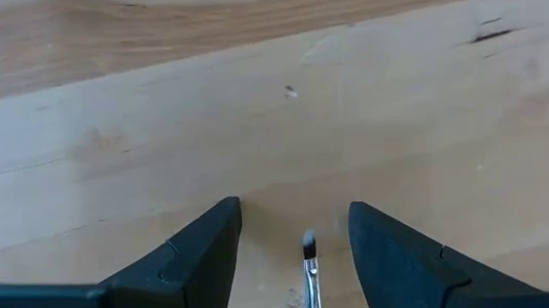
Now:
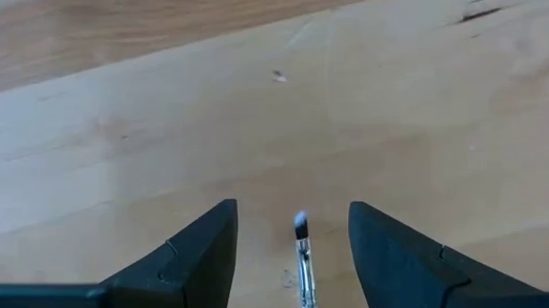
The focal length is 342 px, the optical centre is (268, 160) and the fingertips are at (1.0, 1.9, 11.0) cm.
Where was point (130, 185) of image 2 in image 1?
[129, 202]
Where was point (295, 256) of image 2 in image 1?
[302, 276]
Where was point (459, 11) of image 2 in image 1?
[471, 31]
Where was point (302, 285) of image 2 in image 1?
[308, 305]
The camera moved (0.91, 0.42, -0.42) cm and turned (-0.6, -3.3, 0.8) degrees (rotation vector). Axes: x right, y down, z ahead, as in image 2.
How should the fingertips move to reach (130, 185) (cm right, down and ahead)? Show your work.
Match in image 1: (129, 202)
Lens distortion: small
With the camera's turn undone = (129, 202) rotated by (0.6, 3.3, -0.8) degrees = (152, 199)
Parallax in x = 152 - 130 = 22 px
Pixels from centre = 152 - 268 = -116 px
Depth = (focal length * move right - pixels from centre * move ahead) / parallax = (342 * 0.91 - (-116) * (-0.42)) / 22 = (311.22 - 48.72) / 22 = 262.5 / 22 = 11.9 cm
Right of the camera = (x - centre x) * depth / focal length = (130 - 268) * 11.9 / 342 = -4.8 cm
Down from the camera = (y - centre y) * depth / focal length = (185 - 160) * 11.9 / 342 = 0.9 cm
Offset = (right, down, depth) - fingertips = (-4.8, 0.9, 11.9) - (1.0, 1.9, 11.0) = (-5.8, -1.0, 0.9) cm
Between the fingers? no
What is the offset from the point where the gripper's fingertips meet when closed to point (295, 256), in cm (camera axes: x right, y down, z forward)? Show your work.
Match in image 1: (302, 276)
Lens distortion: small
With the camera's turn undone = (302, 276) rotated by (0.6, 3.3, -0.8) degrees = (323, 272)
Parallax in x = 323 - 295 = 28 px
Pixels from centre = 323 - 268 = 55 px
Depth = (focal length * move right - pixels from centre * move ahead) / parallax = (342 * 0.91 - 55 * (-0.42)) / 28 = (311.22 - (-23.1)) / 28 = 334.32 / 28 = 11.9 cm
Right of the camera = (x - centre x) * depth / focal length = (295 - 268) * 11.9 / 342 = 0.9 cm
Down from the camera = (y - centre y) * depth / focal length = (256 - 160) * 11.9 / 342 = 3.3 cm
Offset = (right, down, depth) - fingertips = (0.9, 3.3, 11.9) - (1.0, 1.9, 11.0) = (-0.1, 1.4, 0.9) cm
Between the fingers? maybe
